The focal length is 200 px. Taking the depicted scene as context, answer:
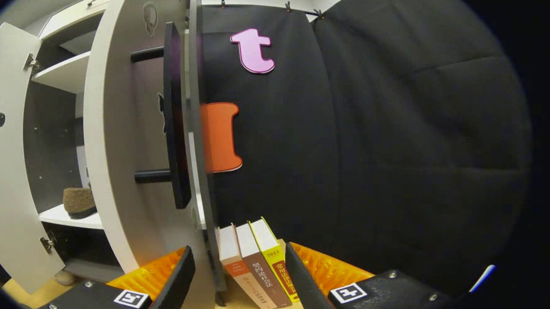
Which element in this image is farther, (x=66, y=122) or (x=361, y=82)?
(x=361, y=82)

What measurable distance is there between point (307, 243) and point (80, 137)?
115.8 cm

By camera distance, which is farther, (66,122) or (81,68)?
(66,122)

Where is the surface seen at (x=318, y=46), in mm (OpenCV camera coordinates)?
(290, -699, 991)

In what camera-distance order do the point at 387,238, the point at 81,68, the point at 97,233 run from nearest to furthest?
the point at 81,68, the point at 97,233, the point at 387,238

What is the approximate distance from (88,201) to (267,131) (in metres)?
0.721

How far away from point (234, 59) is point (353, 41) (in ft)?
2.134

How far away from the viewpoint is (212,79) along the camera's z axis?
76.4 cm

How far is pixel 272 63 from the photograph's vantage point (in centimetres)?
85.4

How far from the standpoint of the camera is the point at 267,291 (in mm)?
368

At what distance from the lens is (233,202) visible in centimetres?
80.1

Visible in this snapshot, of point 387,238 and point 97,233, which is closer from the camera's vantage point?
point 97,233

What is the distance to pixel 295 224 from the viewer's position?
0.889 meters

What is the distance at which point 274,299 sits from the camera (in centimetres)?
37.9

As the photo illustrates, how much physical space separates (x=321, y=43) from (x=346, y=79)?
325mm

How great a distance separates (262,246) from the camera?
0.376 meters

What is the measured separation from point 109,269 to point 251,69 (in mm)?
1034

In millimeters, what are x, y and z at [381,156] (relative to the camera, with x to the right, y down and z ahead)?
(488, 13, 817)

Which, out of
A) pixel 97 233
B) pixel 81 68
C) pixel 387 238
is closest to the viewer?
pixel 81 68

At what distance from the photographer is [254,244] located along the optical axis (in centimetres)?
39.4

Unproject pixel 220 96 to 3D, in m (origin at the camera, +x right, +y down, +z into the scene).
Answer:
(-0.219, -0.278, 0.776)

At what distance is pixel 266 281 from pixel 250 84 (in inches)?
32.10

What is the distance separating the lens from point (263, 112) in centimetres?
83.9
